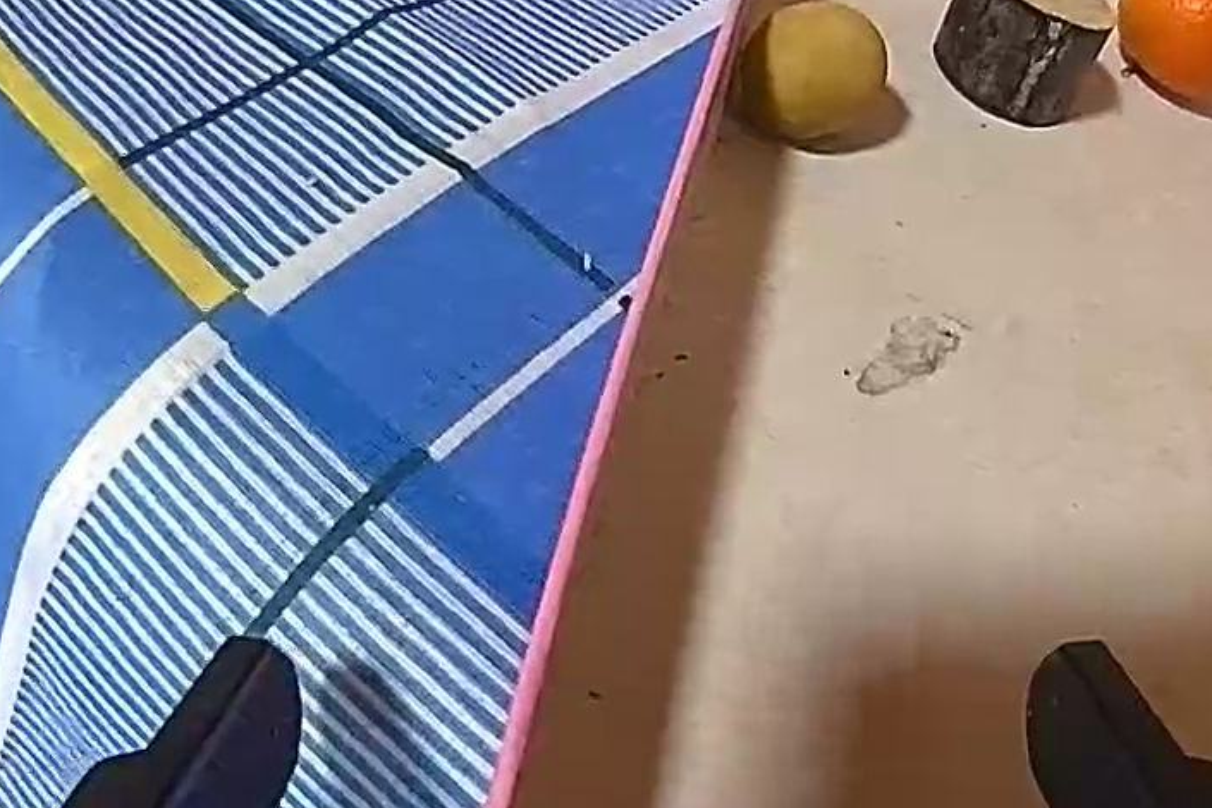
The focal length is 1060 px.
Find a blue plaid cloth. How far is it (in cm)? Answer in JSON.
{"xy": [121, 54], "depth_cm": 17.9}
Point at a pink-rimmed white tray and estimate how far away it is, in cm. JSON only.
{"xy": [602, 466], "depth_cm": 11.4}
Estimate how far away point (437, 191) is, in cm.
17.2
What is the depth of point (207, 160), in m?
0.167
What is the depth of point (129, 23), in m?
0.186
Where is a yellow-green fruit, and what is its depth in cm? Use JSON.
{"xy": [812, 71], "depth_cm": 18.3}
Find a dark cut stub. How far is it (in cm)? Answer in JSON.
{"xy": [1018, 31], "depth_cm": 20.4}
